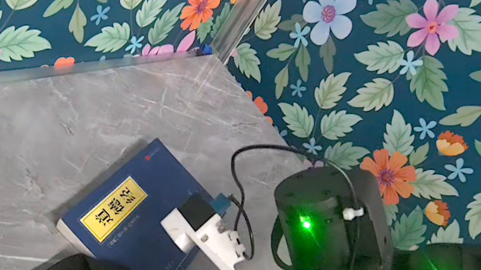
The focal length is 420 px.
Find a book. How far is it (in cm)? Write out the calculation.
Pixel: (110, 225)
Edge pixels: (103, 179), (185, 267)
Apparent span = √((185 - 103)² + (267 - 179)²) = 120 px
Actual span ≈ 13.0 cm
Depth = focal length × actual span / apparent span = 420 × 13.0 / 120 = 45.5 cm
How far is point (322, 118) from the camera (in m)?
0.744
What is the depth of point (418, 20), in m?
0.606
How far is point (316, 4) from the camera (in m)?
0.694
